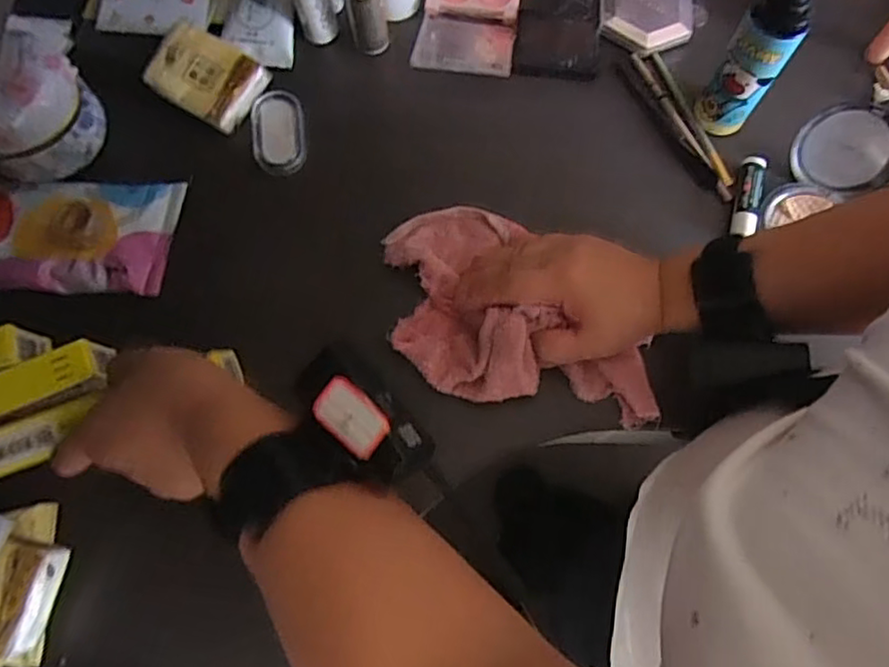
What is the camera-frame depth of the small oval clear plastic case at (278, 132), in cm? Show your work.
Edge pixels: (275, 90), (281, 176)
Physical size across the line of sight ≈ 6.6 cm
Size in pixels = √((281 − 275)² + (176 − 90)²) = 86 px
Focal length ≈ 640 px
Depth = focal length × physical size ÷ size in pixels = 640 × 6.6 ÷ 86 = 49.1 cm
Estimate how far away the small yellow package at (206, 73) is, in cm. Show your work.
Edge pixels: (157, 48), (253, 104)
Physical size across the line of sight ≈ 8.4 cm
Size in pixels = √((253 − 157)² + (104 − 48)²) = 111 px
Depth = focal length × physical size ÷ size in pixels = 640 × 8.4 ÷ 111 = 48.4 cm
